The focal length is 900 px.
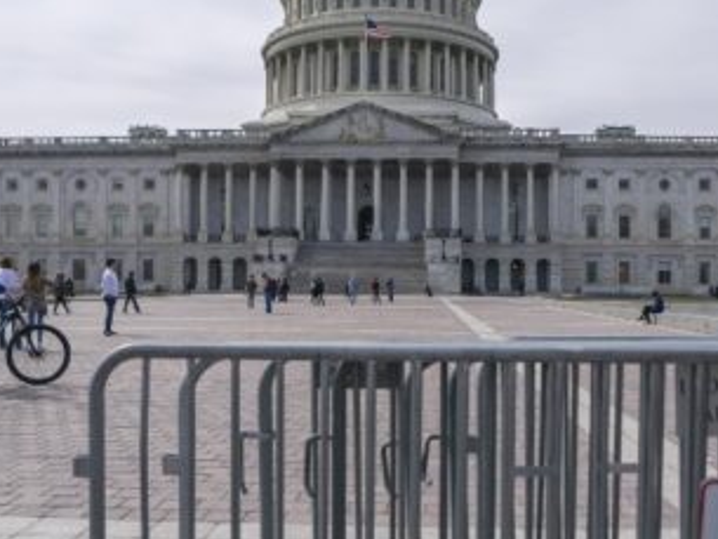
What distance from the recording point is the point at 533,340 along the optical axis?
394 cm

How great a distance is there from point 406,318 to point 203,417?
2268cm

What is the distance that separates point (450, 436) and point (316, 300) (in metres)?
43.2

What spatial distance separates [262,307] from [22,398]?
3293 centimetres

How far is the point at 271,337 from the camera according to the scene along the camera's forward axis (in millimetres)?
21223

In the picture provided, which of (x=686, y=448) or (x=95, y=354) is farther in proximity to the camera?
(x=95, y=354)

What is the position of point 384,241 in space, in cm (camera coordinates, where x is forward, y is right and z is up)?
(7759, 230, 242)

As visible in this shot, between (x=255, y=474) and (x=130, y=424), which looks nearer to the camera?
(x=255, y=474)

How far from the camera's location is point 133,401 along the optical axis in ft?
37.6

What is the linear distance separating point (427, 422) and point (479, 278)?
224ft

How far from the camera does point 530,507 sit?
12.0ft

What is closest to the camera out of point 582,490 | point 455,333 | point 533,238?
point 582,490

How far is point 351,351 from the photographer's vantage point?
340 centimetres

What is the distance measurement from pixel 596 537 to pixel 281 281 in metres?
54.0

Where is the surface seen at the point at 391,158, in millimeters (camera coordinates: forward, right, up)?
(77485, 2905, 9489)

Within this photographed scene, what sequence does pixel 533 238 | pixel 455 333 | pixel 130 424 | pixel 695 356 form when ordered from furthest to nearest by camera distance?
pixel 533 238 > pixel 455 333 > pixel 130 424 > pixel 695 356

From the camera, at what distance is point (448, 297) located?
60.0 m

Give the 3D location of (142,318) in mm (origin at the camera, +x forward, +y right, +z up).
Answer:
(33177, -7836, -1802)

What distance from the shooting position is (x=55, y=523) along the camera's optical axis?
20.3 ft

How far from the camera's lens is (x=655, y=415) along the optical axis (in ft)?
11.2

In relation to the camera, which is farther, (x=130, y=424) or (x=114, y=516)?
(x=130, y=424)

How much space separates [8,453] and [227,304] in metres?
40.5

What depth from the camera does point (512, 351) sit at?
3218 mm
